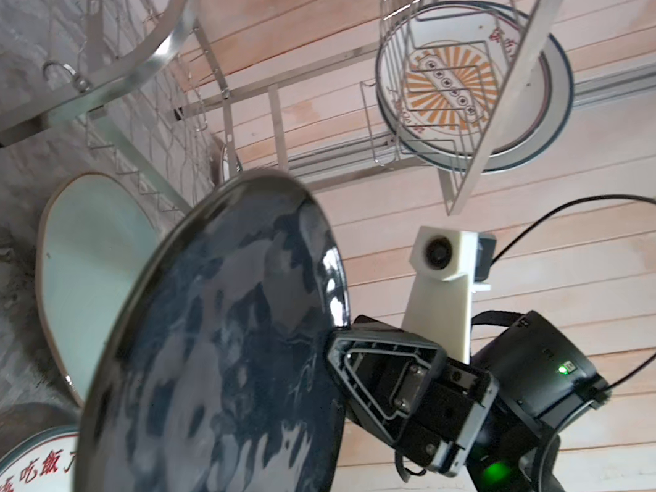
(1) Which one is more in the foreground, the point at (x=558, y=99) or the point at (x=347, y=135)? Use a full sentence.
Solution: The point at (x=558, y=99) and the point at (x=347, y=135) differ in depth, and the closer of them is the point at (x=558, y=99).
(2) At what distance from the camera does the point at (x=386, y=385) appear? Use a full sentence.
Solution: The camera sees the point at (x=386, y=385) at a depth of 25.9 cm.
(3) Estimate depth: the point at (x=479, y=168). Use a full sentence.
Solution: The range from the camera to the point at (x=479, y=168) is 39.4 cm.
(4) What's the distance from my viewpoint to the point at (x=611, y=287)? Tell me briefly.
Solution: The point at (x=611, y=287) sits 84.2 cm from the camera.
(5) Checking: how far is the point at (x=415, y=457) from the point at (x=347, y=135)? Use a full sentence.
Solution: As the crow flies, the point at (x=415, y=457) to the point at (x=347, y=135) is 73.8 cm.
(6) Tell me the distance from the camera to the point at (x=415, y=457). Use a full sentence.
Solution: The distance from the camera to the point at (x=415, y=457) is 24.7 cm.
